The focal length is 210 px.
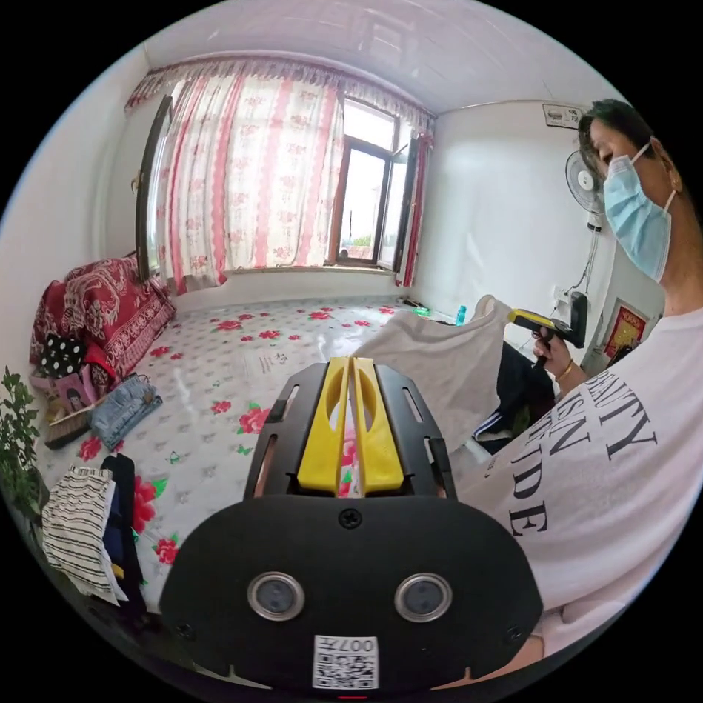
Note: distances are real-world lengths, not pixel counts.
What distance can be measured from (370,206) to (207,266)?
1.956 metres

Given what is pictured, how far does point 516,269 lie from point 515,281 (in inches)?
4.48

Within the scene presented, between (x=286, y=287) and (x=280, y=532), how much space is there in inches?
85.97

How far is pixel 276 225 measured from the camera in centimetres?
164.8

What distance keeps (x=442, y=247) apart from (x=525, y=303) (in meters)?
1.157

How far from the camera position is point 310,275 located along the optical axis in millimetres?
2065

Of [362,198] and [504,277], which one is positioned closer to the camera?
[504,277]

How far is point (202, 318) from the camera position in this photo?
1.589 meters

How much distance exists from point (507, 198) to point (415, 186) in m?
0.998

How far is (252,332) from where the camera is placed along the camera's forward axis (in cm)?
143.7

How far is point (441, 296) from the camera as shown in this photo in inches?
91.07

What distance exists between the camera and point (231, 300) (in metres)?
1.797

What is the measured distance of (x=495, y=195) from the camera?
4.587 ft

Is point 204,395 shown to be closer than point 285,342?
Yes

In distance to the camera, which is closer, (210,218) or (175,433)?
(175,433)

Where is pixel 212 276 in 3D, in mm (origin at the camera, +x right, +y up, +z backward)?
(-1207, 652, -1509)

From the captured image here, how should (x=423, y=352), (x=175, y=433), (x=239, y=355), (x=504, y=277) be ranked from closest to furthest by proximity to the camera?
1. (x=423, y=352)
2. (x=175, y=433)
3. (x=239, y=355)
4. (x=504, y=277)

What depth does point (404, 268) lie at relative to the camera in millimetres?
2381

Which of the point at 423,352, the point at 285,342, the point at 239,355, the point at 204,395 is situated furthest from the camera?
the point at 285,342

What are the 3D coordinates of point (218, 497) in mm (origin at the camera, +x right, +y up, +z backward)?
(-382, -411, -430)

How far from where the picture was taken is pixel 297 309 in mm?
2003

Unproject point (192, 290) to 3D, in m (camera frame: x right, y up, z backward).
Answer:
(-1.407, 0.542, -1.484)

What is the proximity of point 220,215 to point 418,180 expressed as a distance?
206.6 cm
